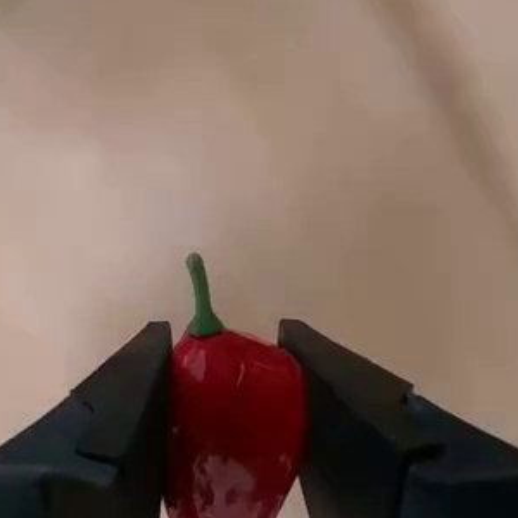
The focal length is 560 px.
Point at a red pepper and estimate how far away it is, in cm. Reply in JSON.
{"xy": [237, 380], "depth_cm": 8.3}
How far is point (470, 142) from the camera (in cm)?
15.2
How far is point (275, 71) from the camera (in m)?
0.156
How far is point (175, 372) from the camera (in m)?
0.086
